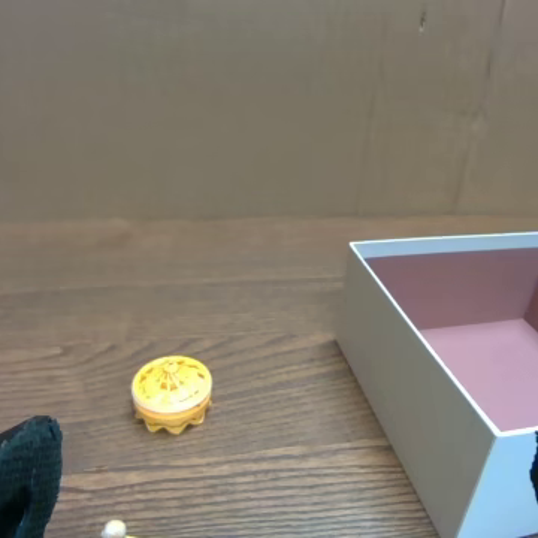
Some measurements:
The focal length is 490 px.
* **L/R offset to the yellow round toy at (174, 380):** 8.2 cm left
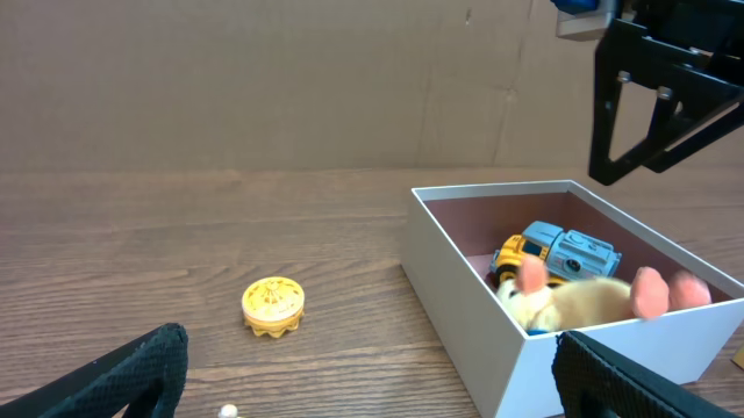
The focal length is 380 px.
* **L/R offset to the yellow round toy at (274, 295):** 8.2 cm left
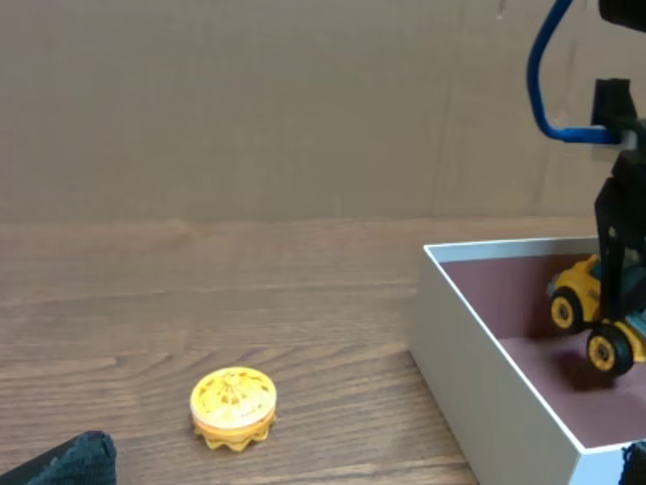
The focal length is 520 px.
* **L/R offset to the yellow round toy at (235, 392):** 8.2 cm left
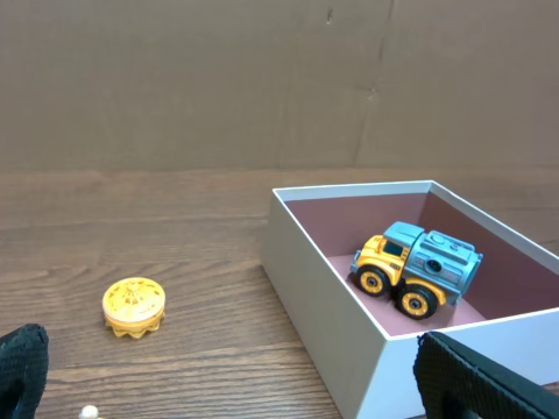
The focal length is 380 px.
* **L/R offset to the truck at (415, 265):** 16.6 cm right
